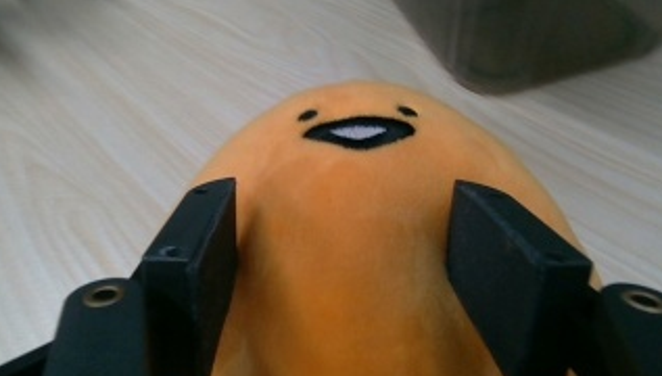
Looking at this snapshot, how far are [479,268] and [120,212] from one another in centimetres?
19.3

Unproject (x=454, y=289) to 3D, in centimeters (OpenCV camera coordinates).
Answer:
(2.6, 2.1, 9.8)

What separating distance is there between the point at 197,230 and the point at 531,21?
0.203 metres

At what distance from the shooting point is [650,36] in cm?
25.4

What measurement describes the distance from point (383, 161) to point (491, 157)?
3.9 centimetres

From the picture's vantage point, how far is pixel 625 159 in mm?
223

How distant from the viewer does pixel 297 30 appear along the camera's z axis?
30.5cm

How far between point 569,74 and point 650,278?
4.70 inches

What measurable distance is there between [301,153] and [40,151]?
21.1 cm

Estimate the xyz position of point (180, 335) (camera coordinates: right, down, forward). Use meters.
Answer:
(-0.023, 0.023, 0.069)

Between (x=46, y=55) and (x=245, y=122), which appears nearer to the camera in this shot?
(x=245, y=122)

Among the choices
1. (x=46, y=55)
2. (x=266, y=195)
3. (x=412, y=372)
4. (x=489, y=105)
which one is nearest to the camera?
(x=412, y=372)

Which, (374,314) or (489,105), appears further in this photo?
(489,105)

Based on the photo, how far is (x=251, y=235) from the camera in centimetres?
10.8

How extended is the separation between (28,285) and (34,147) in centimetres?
9.5

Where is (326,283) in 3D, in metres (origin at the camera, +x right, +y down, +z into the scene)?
(-0.001, 0.020, 0.096)

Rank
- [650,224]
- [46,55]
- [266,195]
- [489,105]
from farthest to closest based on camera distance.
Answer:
[46,55]
[489,105]
[650,224]
[266,195]

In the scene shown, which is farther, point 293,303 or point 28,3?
point 28,3

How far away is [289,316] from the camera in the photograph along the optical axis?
0.095 meters

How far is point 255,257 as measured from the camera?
0.103 metres

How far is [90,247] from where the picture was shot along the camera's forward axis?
0.703 ft

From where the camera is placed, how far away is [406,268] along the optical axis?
9.8 cm

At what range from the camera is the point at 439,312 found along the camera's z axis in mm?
96
